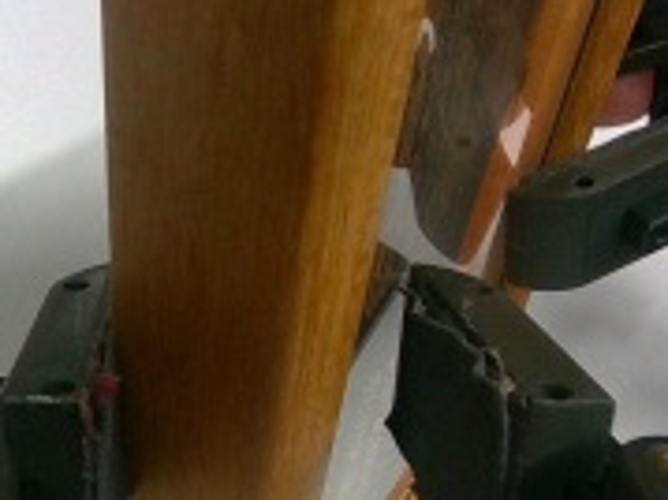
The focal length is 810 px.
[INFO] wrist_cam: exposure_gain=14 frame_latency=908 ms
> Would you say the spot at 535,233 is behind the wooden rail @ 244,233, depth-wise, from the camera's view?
Yes.
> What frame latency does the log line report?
The log line reports a frame latency of 908 ms.
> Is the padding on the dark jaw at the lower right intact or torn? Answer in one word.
Torn
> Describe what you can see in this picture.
A long piece of smooth, orange-brown wood runs up the picture between dark gripper jaws with worn, ragged padding. Behind it are more wooden pieces and another dark jaw or bracket. The background is pale and blurry.
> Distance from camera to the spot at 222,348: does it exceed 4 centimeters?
Yes.
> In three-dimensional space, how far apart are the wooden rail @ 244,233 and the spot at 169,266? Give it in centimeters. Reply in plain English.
Best guess: 1.0 centimeters.
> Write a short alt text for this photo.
Close-up of a varnished wooden bar between dark, worn gripper jaws, with more wood behind.
